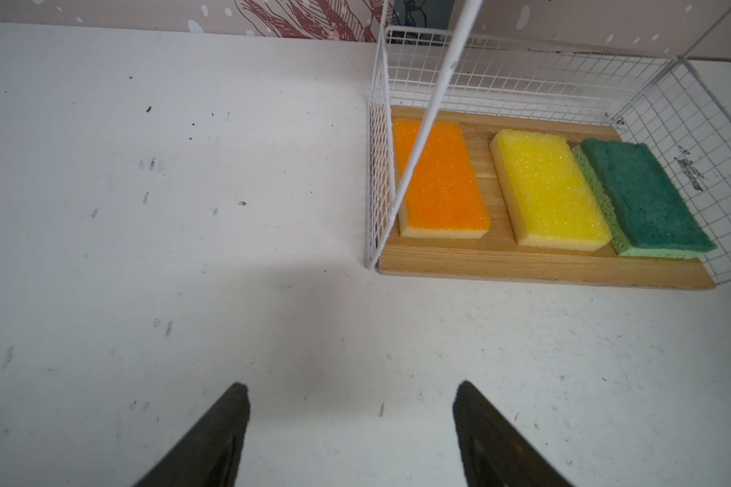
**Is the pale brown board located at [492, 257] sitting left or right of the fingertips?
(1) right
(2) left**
1

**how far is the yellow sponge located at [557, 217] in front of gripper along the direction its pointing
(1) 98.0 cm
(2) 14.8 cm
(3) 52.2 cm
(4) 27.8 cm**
2

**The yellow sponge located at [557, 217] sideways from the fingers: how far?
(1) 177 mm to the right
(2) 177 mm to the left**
1

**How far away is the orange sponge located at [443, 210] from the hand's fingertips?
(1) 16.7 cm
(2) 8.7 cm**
1

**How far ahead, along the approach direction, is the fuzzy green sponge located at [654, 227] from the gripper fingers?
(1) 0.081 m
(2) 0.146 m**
2

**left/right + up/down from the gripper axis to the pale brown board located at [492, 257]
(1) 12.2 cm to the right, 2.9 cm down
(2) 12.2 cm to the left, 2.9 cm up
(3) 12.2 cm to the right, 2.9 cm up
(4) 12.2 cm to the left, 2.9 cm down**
1

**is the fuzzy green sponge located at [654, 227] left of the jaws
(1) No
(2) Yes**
1

